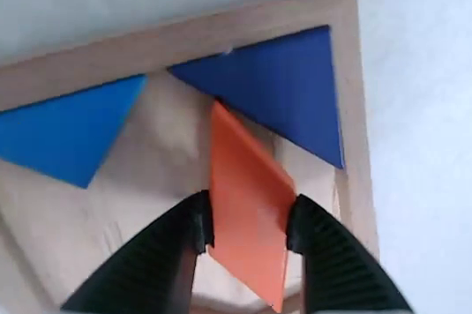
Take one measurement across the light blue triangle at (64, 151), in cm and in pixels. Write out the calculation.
Actual size ~ 2.5 cm
Edges: (50, 99), (73, 184)
Size in pixels = sqrt((73 - 50)**2 + (184 - 99)**2) = 88 px
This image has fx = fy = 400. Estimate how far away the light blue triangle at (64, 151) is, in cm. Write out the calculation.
Distance = focal length * actual size / size in pixels = 400 * 2.5 / 88 = 11.4 cm
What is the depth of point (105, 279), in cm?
8.9
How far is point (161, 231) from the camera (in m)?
0.11
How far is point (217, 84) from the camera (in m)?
0.12
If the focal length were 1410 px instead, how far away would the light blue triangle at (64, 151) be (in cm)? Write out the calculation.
Distance = focal length * actual size / size in pixels = 1410 * 2.5 / 88 = 40.1 cm
